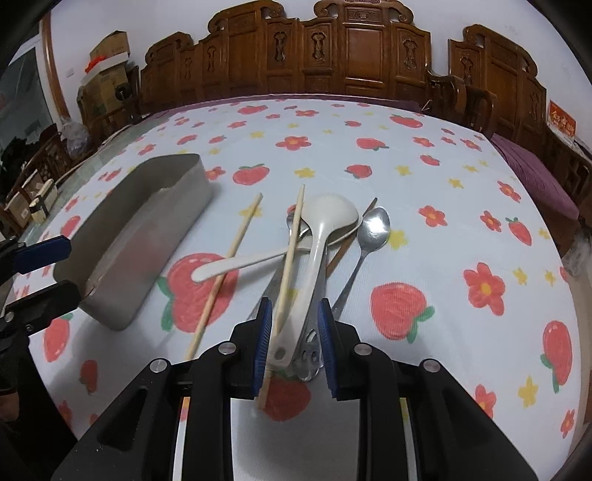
what is distance between the surface at (342,375) and the surface at (353,75)
[meters]
Answer:
Somewhere around 1.283 m.
how far away is the surface at (345,214) from the camera in this shot
[meters]
Answer:
The surface at (345,214) sits about 0.192 m away.
Quick one: depth of the surface at (356,185), in meters?
Answer:
Roughly 0.256 m from the viewpoint.
What distance separates the surface at (353,214) from the surface at (345,214), in meters?
Answer:
Straight line: 0.009 m.
Find the distance between the surface at (353,75) and the camera. [meters]
Answer:
Approximately 0.892 m.
How far do you reckon the surface at (302,155) is from the surface at (356,185), in meters?
Answer:
About 0.104 m, straight-line.
